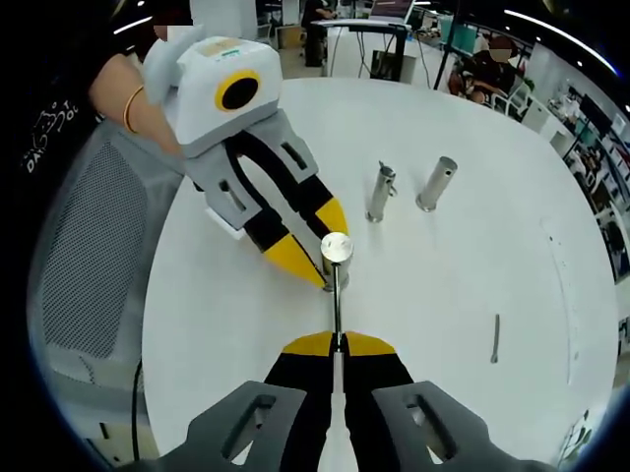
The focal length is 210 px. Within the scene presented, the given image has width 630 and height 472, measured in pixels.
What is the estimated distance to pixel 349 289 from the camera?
0.175m

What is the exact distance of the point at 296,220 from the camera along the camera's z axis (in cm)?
20.8

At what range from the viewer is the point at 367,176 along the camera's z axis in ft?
0.779

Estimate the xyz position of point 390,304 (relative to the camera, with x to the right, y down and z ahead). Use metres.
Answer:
(0.054, 0.055, 0.169)

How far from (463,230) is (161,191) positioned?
0.431 m

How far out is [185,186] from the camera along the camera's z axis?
23.7 cm

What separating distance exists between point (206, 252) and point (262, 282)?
73mm

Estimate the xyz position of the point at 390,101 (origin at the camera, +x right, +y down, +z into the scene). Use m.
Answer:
(0.129, -0.285, 0.347)

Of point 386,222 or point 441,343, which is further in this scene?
point 386,222

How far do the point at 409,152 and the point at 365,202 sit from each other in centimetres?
12.1

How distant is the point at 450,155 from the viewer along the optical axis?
0.879 ft

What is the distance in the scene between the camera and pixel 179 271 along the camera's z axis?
18.0 centimetres

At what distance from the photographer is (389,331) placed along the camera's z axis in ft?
0.517

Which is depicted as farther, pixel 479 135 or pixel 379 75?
pixel 379 75

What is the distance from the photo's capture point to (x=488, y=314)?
6.24 inches

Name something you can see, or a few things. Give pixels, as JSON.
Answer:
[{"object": "cotter pin", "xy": [336, 310]}]

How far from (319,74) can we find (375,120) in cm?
285.4

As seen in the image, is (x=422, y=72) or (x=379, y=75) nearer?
(x=422, y=72)
